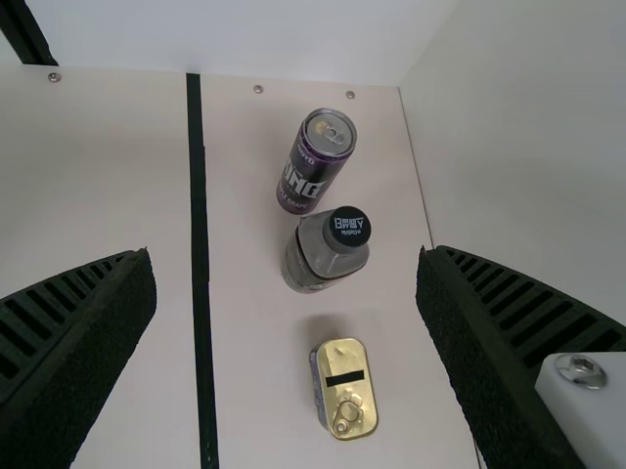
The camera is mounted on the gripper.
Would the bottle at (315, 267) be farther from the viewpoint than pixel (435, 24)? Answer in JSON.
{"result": false}
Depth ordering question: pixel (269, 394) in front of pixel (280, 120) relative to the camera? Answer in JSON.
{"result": true}
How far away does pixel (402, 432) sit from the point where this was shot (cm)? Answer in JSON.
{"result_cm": 44.7}
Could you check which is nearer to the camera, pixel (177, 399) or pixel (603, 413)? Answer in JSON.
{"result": "pixel (603, 413)"}
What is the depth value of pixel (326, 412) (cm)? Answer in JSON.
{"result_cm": 39.2}
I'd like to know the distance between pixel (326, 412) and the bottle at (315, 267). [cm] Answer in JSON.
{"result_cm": 15.7}
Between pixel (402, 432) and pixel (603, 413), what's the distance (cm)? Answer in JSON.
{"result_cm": 45.2}
